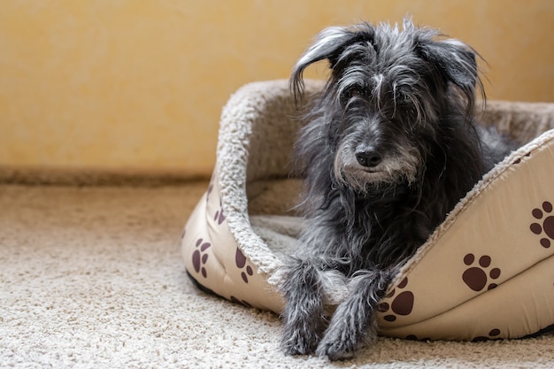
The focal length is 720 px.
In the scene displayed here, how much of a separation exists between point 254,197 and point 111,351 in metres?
1.30

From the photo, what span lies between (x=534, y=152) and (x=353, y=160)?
574 millimetres

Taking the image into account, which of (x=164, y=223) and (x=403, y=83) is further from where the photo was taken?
(x=164, y=223)

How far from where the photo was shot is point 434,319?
221 centimetres

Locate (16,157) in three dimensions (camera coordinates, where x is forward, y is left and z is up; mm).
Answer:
(4004, 1458, 149)

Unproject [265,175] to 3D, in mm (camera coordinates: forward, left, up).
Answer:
(3447, 53, 43)

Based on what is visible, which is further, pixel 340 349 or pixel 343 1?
pixel 343 1

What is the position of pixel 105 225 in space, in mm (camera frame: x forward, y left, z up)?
(3438, 822, -195)

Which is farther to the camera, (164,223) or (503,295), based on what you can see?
(164,223)

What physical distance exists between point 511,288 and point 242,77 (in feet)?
7.12

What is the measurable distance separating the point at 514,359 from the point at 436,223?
0.52 m

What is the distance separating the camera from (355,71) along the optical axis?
7.70 ft

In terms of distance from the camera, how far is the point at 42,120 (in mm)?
3961

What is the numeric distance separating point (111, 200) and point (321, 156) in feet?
5.45

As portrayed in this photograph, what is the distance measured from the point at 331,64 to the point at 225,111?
2.59 ft

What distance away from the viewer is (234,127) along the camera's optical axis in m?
3.01

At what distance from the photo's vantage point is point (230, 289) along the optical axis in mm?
2553

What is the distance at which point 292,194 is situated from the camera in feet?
11.0

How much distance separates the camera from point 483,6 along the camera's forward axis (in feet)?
12.5

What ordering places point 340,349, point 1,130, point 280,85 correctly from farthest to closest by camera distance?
point 1,130
point 280,85
point 340,349

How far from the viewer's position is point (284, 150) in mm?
3455

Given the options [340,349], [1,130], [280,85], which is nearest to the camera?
[340,349]

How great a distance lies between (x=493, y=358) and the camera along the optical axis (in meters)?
2.12
